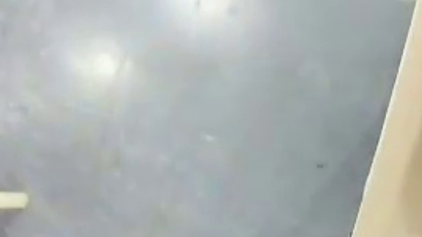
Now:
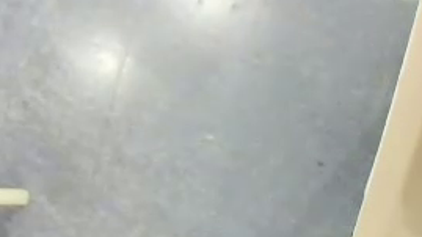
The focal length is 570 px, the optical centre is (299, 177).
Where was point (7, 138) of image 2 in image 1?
[5, 142]
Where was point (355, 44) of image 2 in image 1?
[352, 45]
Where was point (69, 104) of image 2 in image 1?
[68, 107]
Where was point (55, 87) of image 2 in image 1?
[54, 90]
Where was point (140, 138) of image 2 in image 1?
[139, 141]
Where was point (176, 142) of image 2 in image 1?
[175, 144]
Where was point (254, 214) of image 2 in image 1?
[254, 215]
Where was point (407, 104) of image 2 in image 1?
[405, 104]
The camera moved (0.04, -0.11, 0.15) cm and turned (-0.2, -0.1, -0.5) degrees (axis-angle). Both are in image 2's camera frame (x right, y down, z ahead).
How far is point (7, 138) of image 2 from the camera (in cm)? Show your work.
Match in image 1: (5, 142)
Lens distortion: too large to triangulate
Depth ~ 137.8 cm
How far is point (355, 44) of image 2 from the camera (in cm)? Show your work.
Match in image 1: (352, 45)
Lens distortion: small
Without the rotation = (352, 45) rotated by (0.2, 0.1, 0.5) degrees = (354, 43)
Parallax in x = 354 - 355 = -1 px, too small to triangulate
Depth ~ 128.1 cm
